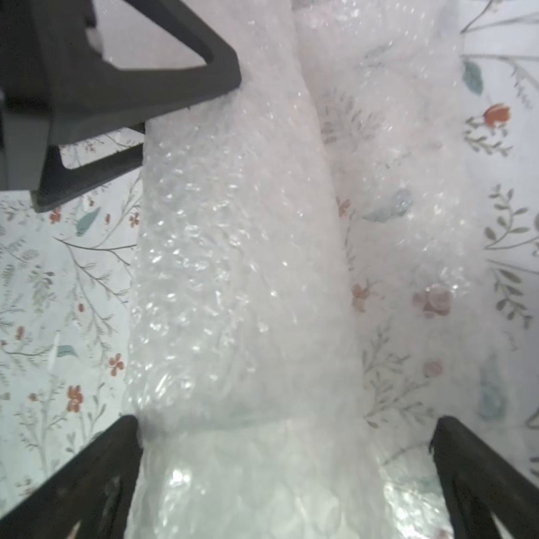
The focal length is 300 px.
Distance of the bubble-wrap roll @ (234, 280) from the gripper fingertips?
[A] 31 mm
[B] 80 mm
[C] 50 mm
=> [C]
